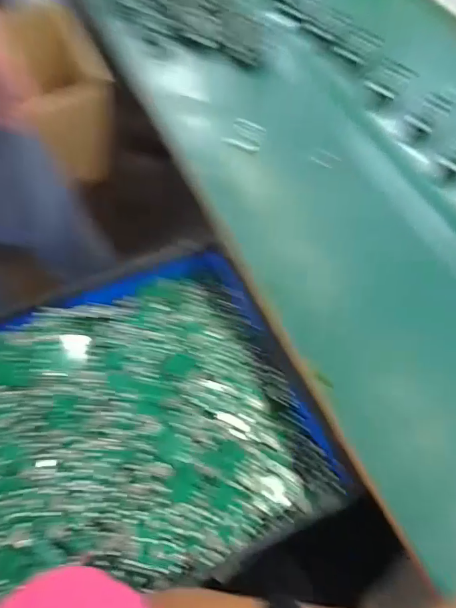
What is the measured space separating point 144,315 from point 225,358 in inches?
5.97

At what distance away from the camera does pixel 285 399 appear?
562 millimetres

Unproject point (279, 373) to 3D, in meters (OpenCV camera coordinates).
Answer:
(0.075, 0.104, 0.579)

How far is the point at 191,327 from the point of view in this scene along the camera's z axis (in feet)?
2.066

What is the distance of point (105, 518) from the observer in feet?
1.552

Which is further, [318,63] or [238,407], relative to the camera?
[318,63]

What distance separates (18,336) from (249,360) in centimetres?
34.2

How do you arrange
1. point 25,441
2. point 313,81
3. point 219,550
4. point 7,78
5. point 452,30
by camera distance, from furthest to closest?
point 452,30
point 313,81
point 7,78
point 25,441
point 219,550

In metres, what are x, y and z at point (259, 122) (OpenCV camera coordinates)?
(0.058, -0.324, 0.767)

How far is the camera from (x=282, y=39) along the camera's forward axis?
0.849 m

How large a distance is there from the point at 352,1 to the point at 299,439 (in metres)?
0.968

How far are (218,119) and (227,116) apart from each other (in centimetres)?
1.7

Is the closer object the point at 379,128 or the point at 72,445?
the point at 72,445

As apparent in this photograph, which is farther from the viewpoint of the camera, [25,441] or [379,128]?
[379,128]

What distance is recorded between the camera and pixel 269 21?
0.869m

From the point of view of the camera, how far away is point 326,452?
522 millimetres

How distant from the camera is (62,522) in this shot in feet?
1.569

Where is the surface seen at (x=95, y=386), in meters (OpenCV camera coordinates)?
(-0.190, 0.122, 0.585)

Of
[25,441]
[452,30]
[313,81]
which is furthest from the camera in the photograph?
[452,30]

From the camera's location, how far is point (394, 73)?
77.1 cm

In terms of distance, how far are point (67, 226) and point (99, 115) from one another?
269mm

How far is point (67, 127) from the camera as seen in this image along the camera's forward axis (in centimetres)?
93.8

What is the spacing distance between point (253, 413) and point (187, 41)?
74.2 cm
